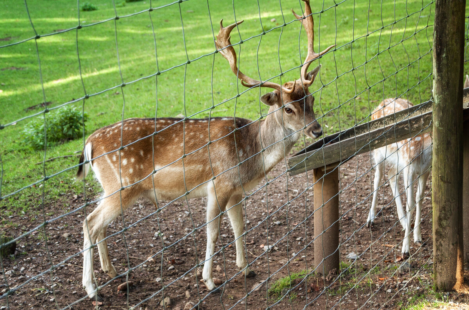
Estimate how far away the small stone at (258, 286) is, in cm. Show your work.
Opposite edges: (251, 290), (263, 280)
True size ~ 13.7 cm
Apparent size = sqrt((263 - 251)**2 + (290 - 280)**2) = 16 px
Focal length ~ 420 px
Depth = focal length * true size / apparent size = 420 * 13.7 / 16 = 359.6 cm
